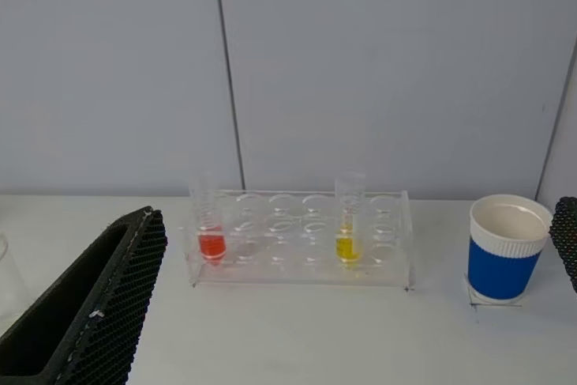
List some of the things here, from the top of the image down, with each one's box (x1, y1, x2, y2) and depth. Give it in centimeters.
- test tube: [335, 172, 365, 263], 66.0 cm
- test tube: [190, 174, 227, 262], 53.6 cm
- clear test tube rack: [182, 190, 413, 289], 60.2 cm
- blue and white cup: [466, 194, 553, 304], 50.0 cm

